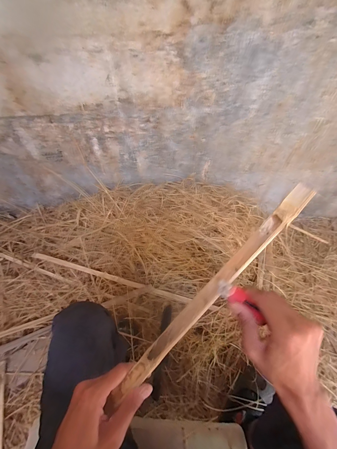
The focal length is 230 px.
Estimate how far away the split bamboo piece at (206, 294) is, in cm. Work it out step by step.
Opposite edges: (309, 188), (104, 410)
Actual size ≈ 40.7 cm
Size in the image = sqrt((309 - 104)^2 + (410 - 188)^2) = 302 px
Distance from the camera = focal length * actual size / size in the image = 230 * 40.7 / 302 = 31.0 cm
